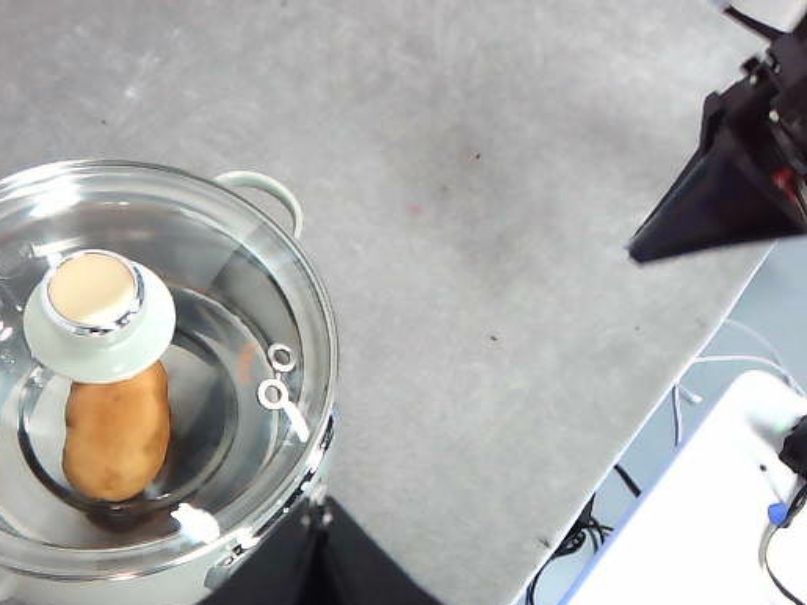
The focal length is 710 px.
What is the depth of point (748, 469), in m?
0.565
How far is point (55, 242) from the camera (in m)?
0.424
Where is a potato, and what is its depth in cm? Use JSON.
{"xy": [115, 422], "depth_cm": 38.8}
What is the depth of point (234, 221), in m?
0.420
